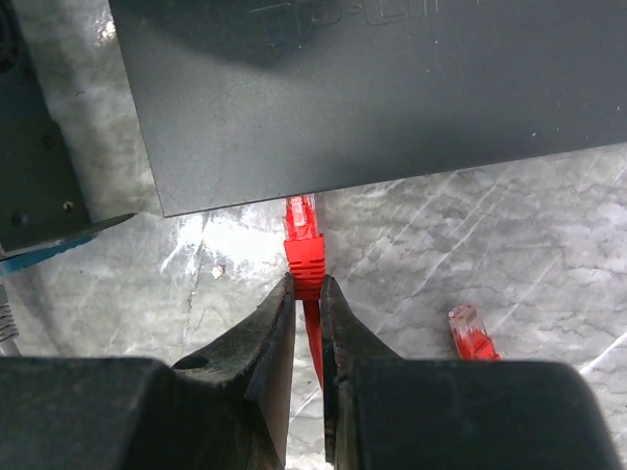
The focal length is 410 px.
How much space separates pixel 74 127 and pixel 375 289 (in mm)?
129

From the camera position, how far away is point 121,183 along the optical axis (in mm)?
159

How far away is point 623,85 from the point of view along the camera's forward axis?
0.370 ft

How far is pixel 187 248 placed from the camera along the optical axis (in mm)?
162

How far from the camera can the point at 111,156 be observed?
15.6cm

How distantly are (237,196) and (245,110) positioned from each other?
0.03 m

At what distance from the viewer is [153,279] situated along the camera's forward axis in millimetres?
167

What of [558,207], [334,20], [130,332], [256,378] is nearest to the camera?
[256,378]

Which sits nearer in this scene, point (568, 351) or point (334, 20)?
point (334, 20)

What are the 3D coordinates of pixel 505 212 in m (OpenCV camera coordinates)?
(0.070, -0.008, 0.148)

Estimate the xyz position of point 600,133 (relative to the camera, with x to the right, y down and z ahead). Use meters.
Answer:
(0.083, -0.029, 0.116)

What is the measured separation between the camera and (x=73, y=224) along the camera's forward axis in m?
0.15

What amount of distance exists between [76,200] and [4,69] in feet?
0.16

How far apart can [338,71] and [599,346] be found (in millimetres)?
145

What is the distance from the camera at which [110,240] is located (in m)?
0.17

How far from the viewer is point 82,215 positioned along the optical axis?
159mm

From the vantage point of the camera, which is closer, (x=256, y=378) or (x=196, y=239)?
(x=256, y=378)

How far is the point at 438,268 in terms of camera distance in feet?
0.51

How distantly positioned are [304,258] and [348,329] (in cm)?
5.1

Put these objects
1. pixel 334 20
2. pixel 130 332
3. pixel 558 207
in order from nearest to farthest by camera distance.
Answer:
pixel 334 20, pixel 558 207, pixel 130 332

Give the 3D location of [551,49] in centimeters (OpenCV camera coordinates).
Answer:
(6.7, -5.2, 11.3)

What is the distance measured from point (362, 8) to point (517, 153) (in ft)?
0.20

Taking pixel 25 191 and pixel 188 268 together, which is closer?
pixel 25 191
